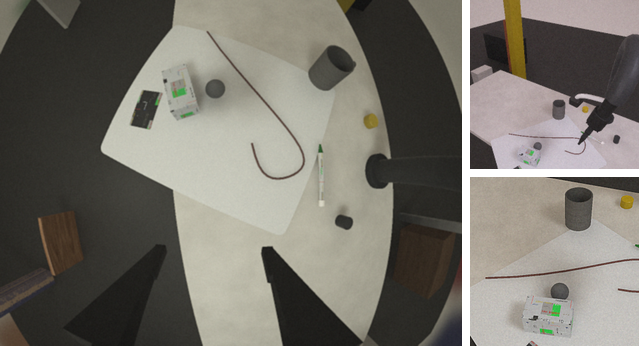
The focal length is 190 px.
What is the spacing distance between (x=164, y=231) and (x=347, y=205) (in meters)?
1.071

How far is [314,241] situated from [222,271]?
0.213m

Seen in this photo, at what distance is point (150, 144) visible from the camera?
356mm

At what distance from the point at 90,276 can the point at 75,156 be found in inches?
38.77

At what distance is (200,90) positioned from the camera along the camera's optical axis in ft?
1.196

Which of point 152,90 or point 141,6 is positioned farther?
point 141,6

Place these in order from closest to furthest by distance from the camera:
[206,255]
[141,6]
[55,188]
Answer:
[206,255] → [55,188] → [141,6]

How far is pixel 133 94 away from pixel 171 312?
147.2 centimetres

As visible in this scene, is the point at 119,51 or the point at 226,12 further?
the point at 119,51

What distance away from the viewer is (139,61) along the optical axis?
1.146 m

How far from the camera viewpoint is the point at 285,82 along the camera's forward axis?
375 mm

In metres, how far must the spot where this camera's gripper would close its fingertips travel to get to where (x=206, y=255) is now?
0.267

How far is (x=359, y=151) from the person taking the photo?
382mm

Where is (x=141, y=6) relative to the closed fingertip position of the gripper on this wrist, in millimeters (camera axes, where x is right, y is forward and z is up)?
(-858, 1039, 1685)

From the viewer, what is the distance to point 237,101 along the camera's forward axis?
36.8cm

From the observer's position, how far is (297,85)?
376mm

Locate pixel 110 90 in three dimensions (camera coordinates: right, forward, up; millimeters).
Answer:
(-919, 1129, 637)

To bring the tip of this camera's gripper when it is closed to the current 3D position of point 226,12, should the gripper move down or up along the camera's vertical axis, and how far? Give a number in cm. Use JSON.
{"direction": "up", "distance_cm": 49.2}

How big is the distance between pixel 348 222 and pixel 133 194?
1.190 m

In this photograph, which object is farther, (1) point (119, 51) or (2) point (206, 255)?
(1) point (119, 51)

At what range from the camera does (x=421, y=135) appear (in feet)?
4.176

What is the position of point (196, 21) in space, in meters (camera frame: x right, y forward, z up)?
(-0.091, 0.371, 0.395)

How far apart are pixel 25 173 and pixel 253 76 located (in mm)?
2238

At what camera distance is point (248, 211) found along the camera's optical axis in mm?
362

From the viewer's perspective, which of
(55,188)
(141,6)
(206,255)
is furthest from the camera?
(141,6)

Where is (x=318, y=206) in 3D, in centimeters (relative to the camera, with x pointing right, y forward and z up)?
(19.1, 37.2, -7.3)
